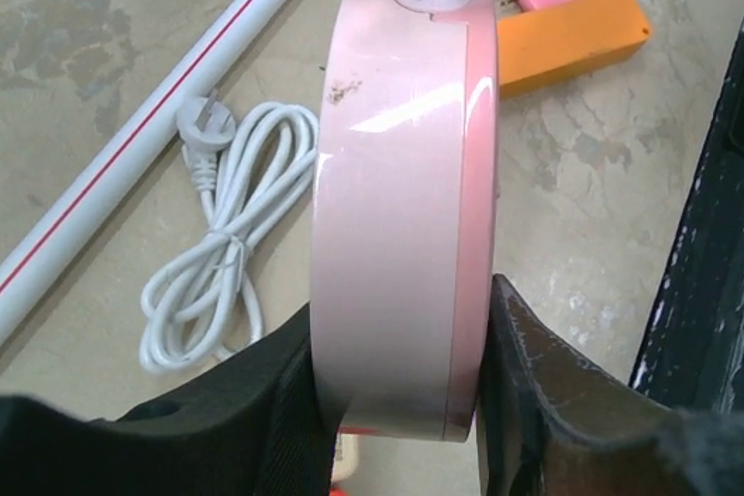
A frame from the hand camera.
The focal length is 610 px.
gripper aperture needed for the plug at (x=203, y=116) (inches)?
approx. 1.3 inches
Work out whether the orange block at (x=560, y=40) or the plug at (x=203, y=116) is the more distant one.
the orange block
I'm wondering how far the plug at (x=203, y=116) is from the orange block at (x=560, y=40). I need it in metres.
approx. 0.253 metres
